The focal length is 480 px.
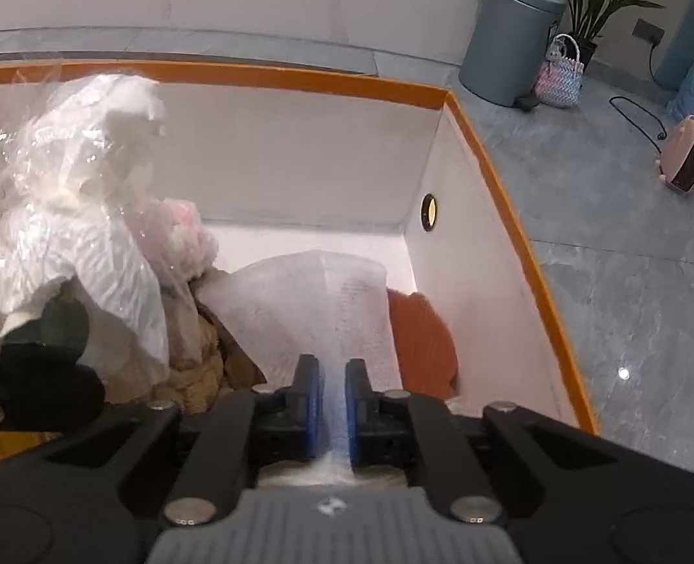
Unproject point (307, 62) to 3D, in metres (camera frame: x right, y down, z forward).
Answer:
(-0.118, -0.664, 1.373)

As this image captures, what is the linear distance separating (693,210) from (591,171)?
1.437 ft

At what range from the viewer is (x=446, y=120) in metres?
0.26

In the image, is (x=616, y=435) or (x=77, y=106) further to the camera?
(x=616, y=435)

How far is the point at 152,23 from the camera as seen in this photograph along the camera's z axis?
1.37 m

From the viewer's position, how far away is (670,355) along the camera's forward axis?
890 millimetres

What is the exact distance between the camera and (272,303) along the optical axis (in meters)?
0.17

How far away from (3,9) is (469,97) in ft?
5.49

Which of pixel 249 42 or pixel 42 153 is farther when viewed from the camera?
pixel 249 42

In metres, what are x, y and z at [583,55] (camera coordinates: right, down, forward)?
(0.881, -0.818, 1.500)

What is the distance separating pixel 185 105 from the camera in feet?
0.81

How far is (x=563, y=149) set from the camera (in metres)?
1.33

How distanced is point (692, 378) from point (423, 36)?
130.4 centimetres

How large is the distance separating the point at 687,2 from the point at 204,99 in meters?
2.28

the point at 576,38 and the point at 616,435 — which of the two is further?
the point at 576,38

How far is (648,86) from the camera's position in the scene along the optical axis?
1825mm

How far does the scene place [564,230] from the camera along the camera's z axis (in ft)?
3.53

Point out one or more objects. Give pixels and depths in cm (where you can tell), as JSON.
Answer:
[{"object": "orange cloth", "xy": [422, 329], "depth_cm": 25.2}, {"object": "brown plush", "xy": [199, 370]}, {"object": "thin white foam sheet", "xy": [303, 310], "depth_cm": 16.4}, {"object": "box", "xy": [510, 220], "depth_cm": 20.1}, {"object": "pink knit toy", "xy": [187, 232]}]
